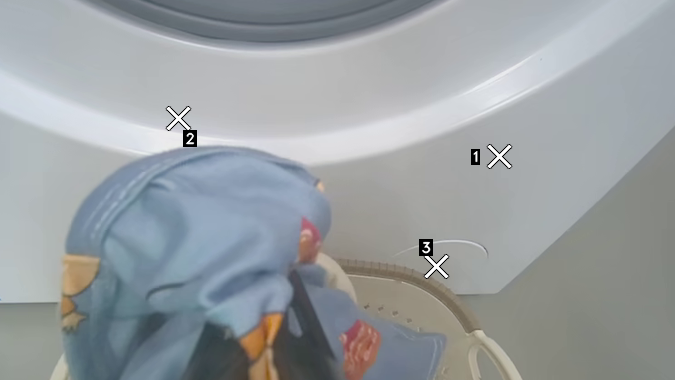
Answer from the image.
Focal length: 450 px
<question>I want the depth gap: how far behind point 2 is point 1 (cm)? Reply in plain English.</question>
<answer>5.2cm farther.</answer>
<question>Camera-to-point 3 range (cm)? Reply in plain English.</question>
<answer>The camera is 44.8cm from point 3.</answer>
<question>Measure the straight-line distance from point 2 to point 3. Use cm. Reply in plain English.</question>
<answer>The distance is about 28.6cm.</answer>
